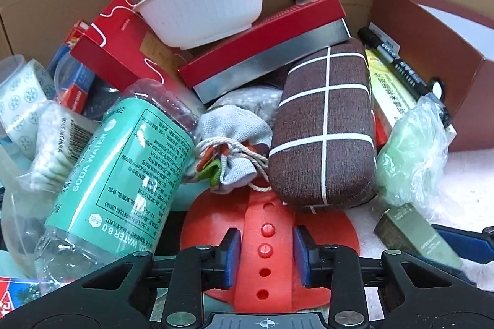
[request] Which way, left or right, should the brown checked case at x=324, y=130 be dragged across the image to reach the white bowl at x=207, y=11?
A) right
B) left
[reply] B
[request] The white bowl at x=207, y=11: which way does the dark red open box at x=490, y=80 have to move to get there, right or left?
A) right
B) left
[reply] B
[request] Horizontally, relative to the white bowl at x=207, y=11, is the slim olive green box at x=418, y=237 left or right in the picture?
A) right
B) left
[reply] A
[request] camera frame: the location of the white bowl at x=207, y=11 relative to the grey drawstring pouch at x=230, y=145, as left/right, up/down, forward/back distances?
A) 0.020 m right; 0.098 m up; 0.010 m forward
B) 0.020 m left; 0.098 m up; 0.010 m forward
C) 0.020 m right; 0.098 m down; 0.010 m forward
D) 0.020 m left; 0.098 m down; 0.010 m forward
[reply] B
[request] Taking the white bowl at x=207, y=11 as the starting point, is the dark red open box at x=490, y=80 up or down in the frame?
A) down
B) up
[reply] A
